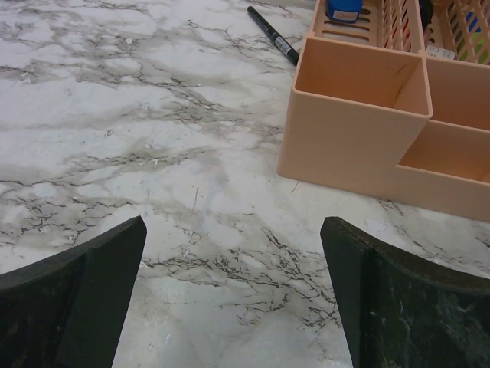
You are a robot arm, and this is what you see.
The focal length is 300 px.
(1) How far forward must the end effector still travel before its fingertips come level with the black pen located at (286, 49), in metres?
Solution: 0.257 m.
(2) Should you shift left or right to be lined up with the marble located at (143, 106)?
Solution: Left.
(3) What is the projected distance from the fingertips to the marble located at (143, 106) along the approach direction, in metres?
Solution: 0.170 m.
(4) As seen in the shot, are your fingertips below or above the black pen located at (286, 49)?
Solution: Below.
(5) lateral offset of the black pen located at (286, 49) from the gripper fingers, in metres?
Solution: Right: 0.057 m.
